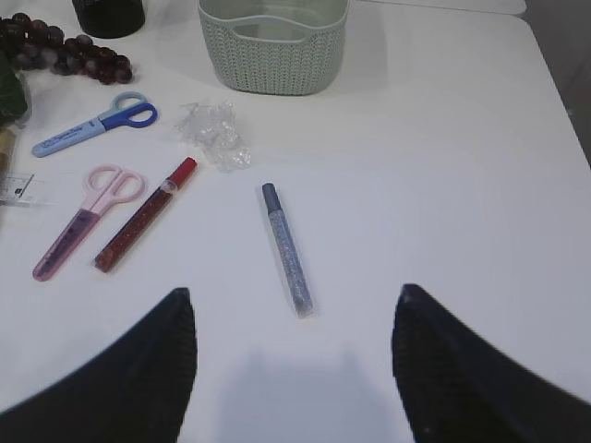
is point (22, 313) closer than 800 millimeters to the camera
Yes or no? Yes
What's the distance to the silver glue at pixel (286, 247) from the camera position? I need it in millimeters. Roughly 376 millimeters
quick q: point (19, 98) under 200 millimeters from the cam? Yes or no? No
